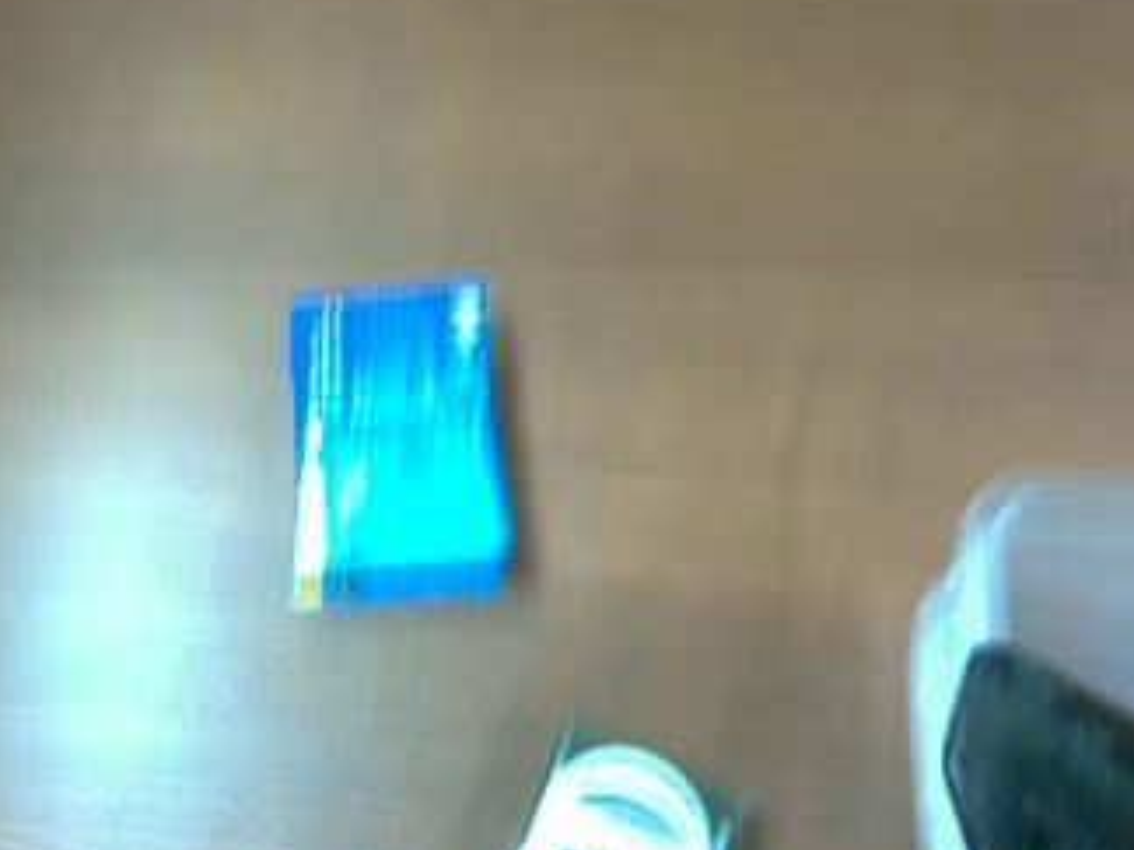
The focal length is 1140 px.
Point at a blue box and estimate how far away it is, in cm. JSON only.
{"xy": [400, 470], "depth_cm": 43.4}
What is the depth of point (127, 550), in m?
0.468
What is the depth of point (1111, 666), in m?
0.399
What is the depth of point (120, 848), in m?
0.415
